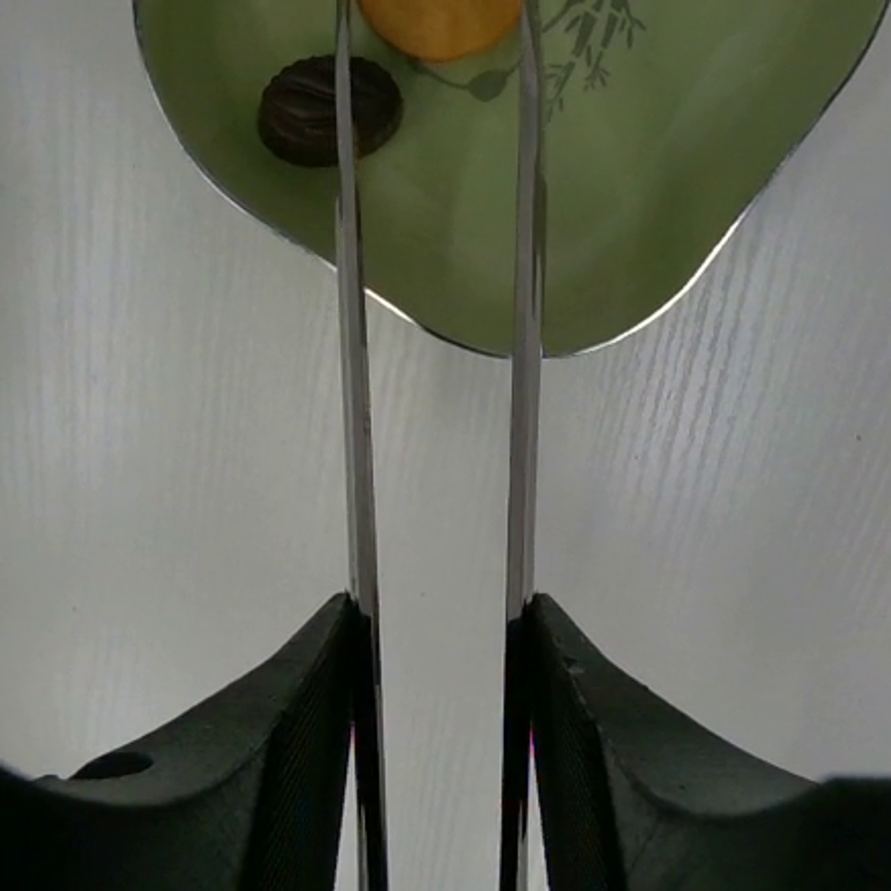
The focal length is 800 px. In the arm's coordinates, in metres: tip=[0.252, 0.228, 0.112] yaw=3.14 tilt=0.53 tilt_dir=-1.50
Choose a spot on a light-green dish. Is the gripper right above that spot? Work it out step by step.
Light-green dish: at (679, 100)
Where the gripper would land: (459, 453)
Offset right in the image ≈ 0.055 m
Offset up in the image ≈ 0.096 m
Image right, in the arm's axes = (cos(yaw), sin(yaw)) = (cos(3.14), sin(3.14)) = (-1.000, 0.002)
Image up, in the arm's axes = (-sin(yaw), cos(yaw)) = (-0.002, -1.000)
Move = offset right × image right + offset up × image up = 0.055 × (-1.000, 0.002) + 0.096 × (-0.002, -1.000) = (-0.055, -0.096) m
Target = tip + move = (0.252, 0.228) + (-0.055, -0.096) = (0.197, 0.132) m
Distance to move = √((-0.055)² + (-0.096)²) = 0.111 m
Lined up (within 0.02 m)? 0.111 ≥ 0.02, so no
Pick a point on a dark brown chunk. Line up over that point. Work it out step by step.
Dark brown chunk: at (294, 117)
Where the gripper would land: (459, 453)
Offset right in the image ≈ -0.040 m
Offset up in the image ≈ 0.090 m
Image right, in the arm's axes = (cos(yaw), sin(yaw)) = (cos(3.14), sin(3.14)) = (-1.000, 0.002)
Image up, in the arm's axes = (-sin(yaw), cos(yaw)) = (-0.002, -1.000)
Move = offset right × image right + offset up × image up = -0.040 × (-1.000, 0.002) + 0.090 × (-0.002, -1.000) = (0.040, -0.090) m
Target = tip + move = (0.252, 0.228) + (0.040, -0.090) = (0.292, 0.138) m
Distance to move = √(0.040² + (-0.090)²) = 0.098 m
Lined up before moving (within 0.02 m)? 0.098 ≥ 0.02, so no
